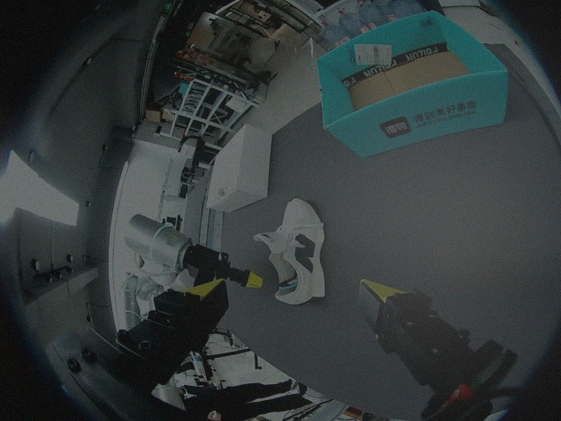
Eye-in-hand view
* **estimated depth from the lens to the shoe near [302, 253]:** 44.3 cm
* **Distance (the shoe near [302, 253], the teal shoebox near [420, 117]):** 39.8 cm
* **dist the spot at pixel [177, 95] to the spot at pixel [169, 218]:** 259.3 cm
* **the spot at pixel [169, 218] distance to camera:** 334.2 cm
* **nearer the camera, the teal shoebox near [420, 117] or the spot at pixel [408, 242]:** the teal shoebox near [420, 117]
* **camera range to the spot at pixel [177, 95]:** 250.5 cm
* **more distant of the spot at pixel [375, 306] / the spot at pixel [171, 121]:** the spot at pixel [171, 121]
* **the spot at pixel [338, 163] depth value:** 48.7 cm
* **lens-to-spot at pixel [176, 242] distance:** 35.4 cm
